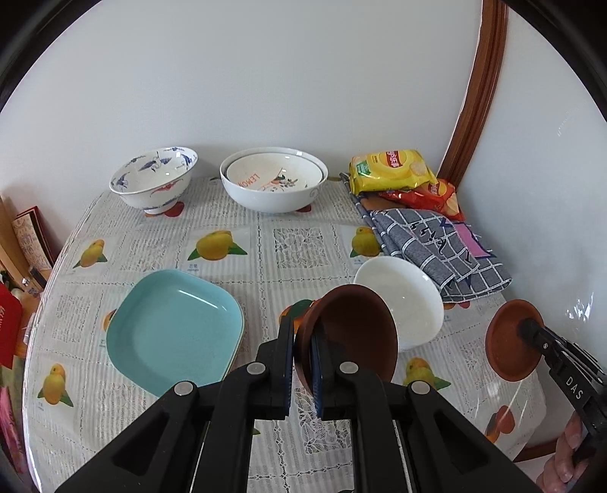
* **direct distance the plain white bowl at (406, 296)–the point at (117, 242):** 47.2 cm
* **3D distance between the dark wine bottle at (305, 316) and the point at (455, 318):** not in the image
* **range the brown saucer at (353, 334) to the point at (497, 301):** 41.9 cm
